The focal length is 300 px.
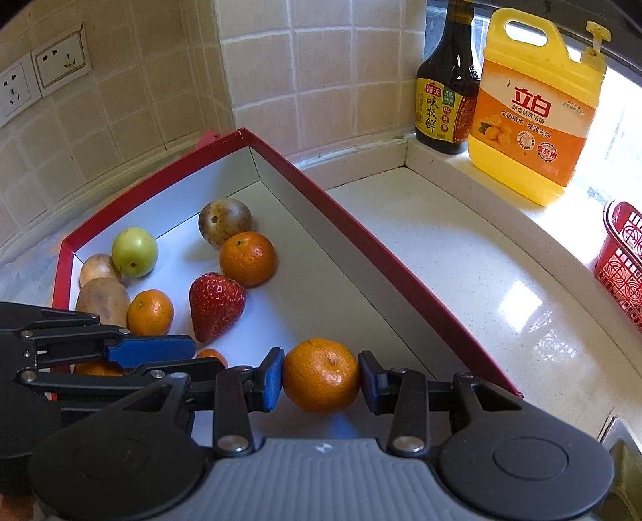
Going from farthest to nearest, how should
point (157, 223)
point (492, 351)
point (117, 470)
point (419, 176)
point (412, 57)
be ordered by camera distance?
1. point (419, 176)
2. point (412, 57)
3. point (157, 223)
4. point (492, 351)
5. point (117, 470)

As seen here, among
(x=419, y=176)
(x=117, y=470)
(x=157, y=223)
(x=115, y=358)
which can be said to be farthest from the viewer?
(x=419, y=176)

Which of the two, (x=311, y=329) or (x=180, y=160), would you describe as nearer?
(x=311, y=329)

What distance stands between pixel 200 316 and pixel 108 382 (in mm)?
94

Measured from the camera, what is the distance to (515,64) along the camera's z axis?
0.654ft

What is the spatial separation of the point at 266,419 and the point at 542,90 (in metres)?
0.381

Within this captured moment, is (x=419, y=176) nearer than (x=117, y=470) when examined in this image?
No

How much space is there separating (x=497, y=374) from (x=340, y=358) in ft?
0.220

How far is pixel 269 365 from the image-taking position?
112mm

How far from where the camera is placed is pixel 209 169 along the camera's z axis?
26.3 cm

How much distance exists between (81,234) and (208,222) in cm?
14.2

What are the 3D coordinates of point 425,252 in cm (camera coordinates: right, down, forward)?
(10.7, -3.5, 30.4)

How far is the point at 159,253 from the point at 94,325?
147 mm

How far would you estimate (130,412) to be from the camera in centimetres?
5.9

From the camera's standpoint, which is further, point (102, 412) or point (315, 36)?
point (315, 36)

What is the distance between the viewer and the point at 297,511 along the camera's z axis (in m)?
0.039

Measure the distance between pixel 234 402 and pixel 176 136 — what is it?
18.45 inches

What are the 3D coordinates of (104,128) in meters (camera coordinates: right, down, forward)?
(-0.325, -0.232, 0.311)

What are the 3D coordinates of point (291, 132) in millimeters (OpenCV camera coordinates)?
(-35, -171, 305)

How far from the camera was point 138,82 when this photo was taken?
0.296m

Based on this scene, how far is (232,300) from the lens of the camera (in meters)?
0.187

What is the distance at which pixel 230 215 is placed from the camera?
0.730 feet

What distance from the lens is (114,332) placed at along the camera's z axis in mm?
136
